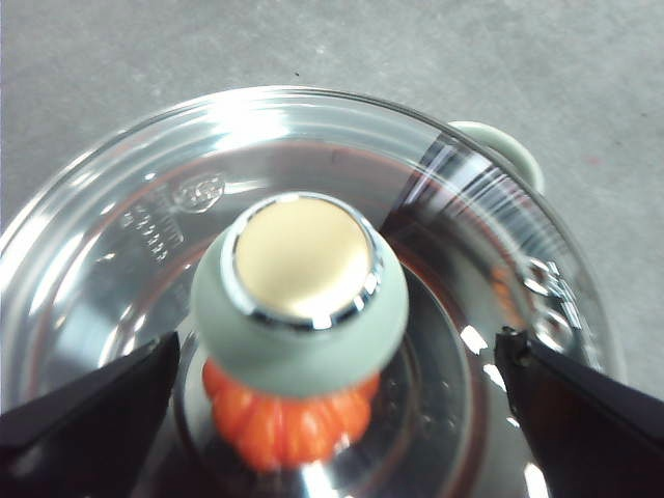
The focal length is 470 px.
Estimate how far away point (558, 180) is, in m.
0.407
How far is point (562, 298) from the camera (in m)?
0.208
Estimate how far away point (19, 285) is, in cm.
19.3
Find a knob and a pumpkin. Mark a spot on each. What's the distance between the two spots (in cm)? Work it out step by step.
Knob: pixel (300, 281), depth ≈ 13.7 cm
Pumpkin: pixel (286, 426), depth ≈ 20.6 cm
Offset across the image ≈ 6.9 cm
Depth offset = 20.6 − 13.7 = 6.9 cm
Distance = √(offset across the image² + depth offset²) = √(6.9² + 6.9²) = 9.8 cm
